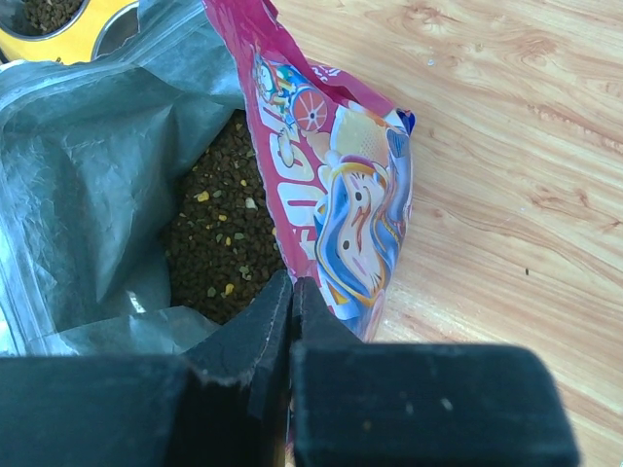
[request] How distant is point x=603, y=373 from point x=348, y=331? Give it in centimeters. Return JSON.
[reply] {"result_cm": 43.8}
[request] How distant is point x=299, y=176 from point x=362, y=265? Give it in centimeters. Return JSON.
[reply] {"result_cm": 5.3}
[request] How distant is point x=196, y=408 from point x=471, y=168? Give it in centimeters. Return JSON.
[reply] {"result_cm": 43.0}
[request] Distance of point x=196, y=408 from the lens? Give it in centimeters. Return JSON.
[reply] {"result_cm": 4.3}
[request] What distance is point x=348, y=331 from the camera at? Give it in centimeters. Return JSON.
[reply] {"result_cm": 9.4}
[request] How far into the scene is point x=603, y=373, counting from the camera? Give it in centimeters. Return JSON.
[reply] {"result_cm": 40.9}
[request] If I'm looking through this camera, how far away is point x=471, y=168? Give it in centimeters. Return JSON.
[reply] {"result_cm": 42.6}
